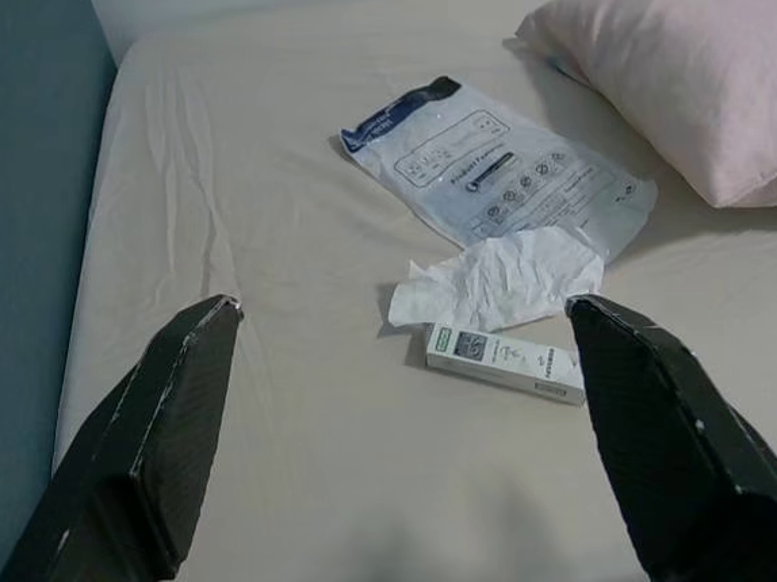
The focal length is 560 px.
**If a marble started at the pillow located at (688,43) and rolled straight toward the right edge of the photo, would it cross the photo's centre line? Return JSON.**
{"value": "no"}

**Poking the pillow located at (688,43) so it moves away from the image's vertical centre line: right or left side? Return JSON.**
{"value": "left"}

**To grab the white paper located at (516,278), should the gripper move toward the right or left side of the image? Return JSON.**
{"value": "right"}

